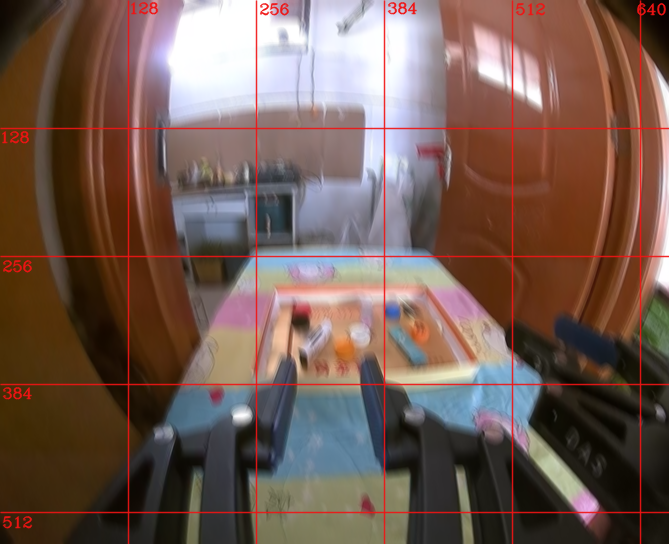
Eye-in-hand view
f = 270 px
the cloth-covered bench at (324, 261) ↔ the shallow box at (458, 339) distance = 16.6 inches
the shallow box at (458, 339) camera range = 14.5 inches
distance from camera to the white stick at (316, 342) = 14.1 inches
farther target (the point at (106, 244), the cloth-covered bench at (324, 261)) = The cloth-covered bench at (324, 261)
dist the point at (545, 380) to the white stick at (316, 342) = 12.2 inches
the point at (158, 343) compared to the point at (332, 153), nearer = The point at (158, 343)
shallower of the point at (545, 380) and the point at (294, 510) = The point at (545, 380)
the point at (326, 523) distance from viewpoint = 6.0 inches
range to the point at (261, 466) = 2.4 inches
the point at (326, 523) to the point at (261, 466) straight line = 7.2 inches
